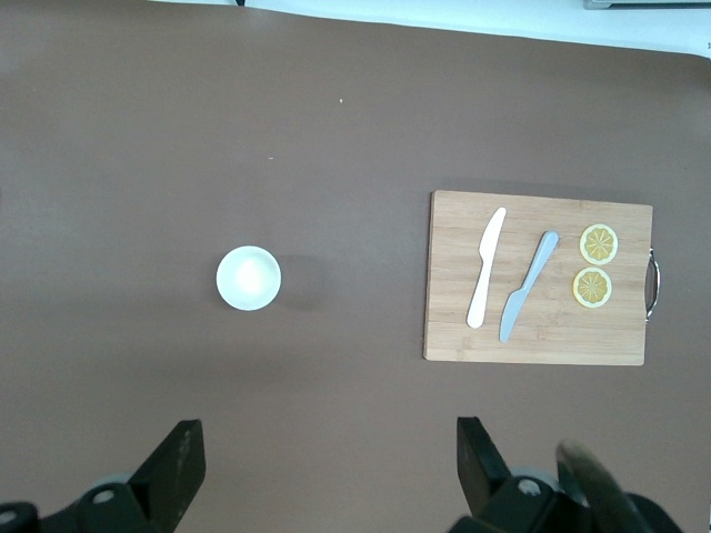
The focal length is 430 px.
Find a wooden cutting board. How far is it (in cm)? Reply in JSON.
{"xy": [557, 330], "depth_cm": 62.0}
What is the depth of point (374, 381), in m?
0.605
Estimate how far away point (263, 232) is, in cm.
59.2
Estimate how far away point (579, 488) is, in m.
0.114
